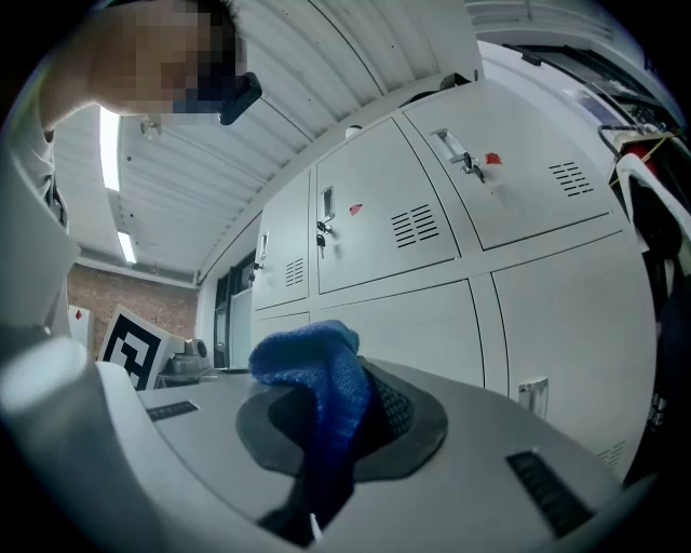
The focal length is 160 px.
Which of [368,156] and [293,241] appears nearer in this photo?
[368,156]

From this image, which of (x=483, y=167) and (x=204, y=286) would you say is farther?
(x=204, y=286)

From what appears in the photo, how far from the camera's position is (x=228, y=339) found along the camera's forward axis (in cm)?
253.0

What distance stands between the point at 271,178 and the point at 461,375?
81.94 inches

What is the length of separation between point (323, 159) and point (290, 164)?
1306 mm

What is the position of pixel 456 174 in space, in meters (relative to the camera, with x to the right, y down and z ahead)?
(0.182, -0.172, 0.216)

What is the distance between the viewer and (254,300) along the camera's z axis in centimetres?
49.4

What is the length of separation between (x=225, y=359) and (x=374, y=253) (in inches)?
139.56

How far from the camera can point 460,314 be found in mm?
185

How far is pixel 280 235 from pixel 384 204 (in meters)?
0.34

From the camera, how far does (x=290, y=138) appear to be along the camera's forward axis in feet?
3.83

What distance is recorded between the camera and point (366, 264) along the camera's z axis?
282 mm

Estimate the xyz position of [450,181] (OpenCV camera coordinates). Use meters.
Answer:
(0.170, -0.157, 0.220)

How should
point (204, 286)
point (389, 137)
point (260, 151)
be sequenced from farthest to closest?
point (204, 286), point (260, 151), point (389, 137)

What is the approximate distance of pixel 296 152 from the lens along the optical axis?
131.7 centimetres

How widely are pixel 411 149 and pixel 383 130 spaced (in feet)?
0.43

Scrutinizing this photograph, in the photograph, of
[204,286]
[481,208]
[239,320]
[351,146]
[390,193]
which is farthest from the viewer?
[204,286]

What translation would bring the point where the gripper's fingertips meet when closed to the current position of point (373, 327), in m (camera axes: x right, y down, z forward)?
(0.048, 0.028, 0.144)

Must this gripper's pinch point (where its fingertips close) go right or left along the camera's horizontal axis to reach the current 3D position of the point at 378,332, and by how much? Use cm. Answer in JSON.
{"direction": "right", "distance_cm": 5.5}

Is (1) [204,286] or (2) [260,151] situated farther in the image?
(1) [204,286]

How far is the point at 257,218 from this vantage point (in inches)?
69.68

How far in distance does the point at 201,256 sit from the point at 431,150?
13.243ft

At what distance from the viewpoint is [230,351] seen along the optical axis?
244.2 centimetres

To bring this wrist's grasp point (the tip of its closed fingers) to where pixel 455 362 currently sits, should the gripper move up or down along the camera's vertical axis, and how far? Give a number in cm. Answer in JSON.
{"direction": "down", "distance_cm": 5.8}

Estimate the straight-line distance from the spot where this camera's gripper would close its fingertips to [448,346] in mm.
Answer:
164

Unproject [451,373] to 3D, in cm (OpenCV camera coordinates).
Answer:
(13.6, 12.5, 17.3)

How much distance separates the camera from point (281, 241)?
18.28 inches
